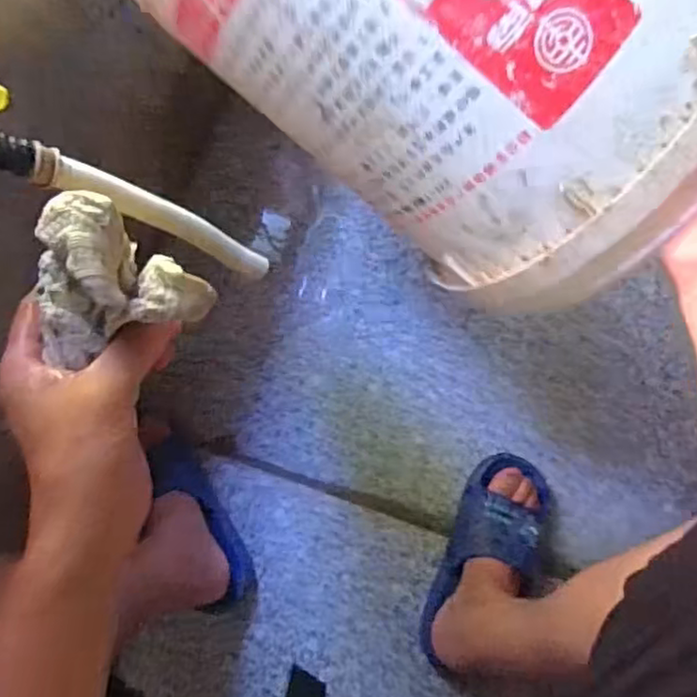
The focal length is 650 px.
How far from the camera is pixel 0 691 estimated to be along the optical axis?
0.29 m

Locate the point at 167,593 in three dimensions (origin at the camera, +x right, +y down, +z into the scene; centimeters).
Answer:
(-18.1, 24.4, 65.4)

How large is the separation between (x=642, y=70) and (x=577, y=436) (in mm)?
552

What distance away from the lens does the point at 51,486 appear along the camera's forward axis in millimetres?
300

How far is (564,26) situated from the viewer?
0.38m

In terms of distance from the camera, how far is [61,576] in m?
0.29

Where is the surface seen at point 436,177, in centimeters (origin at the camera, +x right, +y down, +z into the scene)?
(5.9, -11.5, 43.8)

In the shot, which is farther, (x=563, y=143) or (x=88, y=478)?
(x=563, y=143)

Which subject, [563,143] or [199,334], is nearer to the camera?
[563,143]

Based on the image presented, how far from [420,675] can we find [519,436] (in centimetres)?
30.5

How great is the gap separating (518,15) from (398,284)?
513 millimetres

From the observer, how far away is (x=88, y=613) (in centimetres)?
31.1

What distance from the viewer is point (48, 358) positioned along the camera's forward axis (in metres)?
0.33

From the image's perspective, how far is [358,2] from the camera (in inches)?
14.65

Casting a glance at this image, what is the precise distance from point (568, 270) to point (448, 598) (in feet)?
1.47

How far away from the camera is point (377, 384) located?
85.9 centimetres

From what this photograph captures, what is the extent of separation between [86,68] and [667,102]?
506 mm

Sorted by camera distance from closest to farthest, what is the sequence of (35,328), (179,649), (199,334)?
(35,328) → (179,649) → (199,334)

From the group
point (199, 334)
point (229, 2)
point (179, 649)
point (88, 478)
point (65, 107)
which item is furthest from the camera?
point (199, 334)

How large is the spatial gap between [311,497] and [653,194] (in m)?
0.53

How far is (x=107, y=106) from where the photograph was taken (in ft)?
2.17

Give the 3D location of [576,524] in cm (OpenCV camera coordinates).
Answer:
(27.9, 21.6, 82.6)

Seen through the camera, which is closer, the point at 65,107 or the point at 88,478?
the point at 88,478
